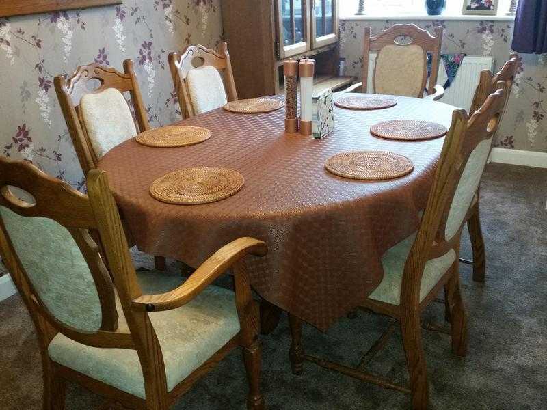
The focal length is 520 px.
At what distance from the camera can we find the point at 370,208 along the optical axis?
135cm

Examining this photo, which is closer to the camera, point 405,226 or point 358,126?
point 405,226

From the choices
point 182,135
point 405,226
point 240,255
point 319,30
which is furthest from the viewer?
point 319,30

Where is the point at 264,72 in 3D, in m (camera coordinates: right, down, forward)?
(-0.05, -0.79, 3.12)

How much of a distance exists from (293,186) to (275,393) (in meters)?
0.69

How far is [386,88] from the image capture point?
2.86m

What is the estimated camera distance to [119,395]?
1203 mm

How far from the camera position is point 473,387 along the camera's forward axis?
5.40 feet

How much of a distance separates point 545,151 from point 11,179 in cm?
333

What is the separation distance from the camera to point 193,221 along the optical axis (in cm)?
132

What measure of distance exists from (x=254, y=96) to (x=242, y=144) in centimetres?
146

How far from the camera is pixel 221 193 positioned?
1.40 meters

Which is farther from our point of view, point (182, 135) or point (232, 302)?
point (182, 135)

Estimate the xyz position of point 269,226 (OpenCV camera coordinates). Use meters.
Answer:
(-0.01, 0.05, 1.28)

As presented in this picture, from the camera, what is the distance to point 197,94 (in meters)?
2.46

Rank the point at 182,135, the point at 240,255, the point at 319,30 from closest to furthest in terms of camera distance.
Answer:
the point at 240,255
the point at 182,135
the point at 319,30

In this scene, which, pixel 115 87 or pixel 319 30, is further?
pixel 319 30

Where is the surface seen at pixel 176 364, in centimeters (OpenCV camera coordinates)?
(-22, 36, 119)

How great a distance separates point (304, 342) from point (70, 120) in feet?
3.80

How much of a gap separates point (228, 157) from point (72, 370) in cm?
79

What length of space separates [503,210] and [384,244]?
1729 mm

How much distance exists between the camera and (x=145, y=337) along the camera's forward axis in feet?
3.62

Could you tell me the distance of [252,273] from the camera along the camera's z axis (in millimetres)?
1346
